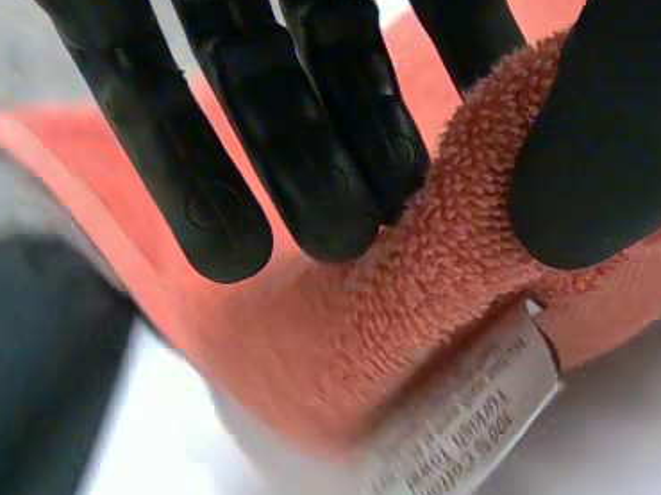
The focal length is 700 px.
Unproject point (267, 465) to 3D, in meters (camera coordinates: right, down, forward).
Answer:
(-0.017, 0.061, 0.197)

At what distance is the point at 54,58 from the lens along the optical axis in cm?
60.4

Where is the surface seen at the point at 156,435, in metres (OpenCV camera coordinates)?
(-0.054, 0.059, 0.225)

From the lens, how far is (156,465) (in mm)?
214

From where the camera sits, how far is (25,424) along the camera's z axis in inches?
8.35

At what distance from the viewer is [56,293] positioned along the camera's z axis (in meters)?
0.242

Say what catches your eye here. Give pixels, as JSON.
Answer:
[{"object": "white label", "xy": [460, 440]}]

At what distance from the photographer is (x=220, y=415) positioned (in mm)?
222

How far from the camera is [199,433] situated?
8.61 inches

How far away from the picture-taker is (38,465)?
20.9 centimetres

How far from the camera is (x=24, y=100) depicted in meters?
0.604
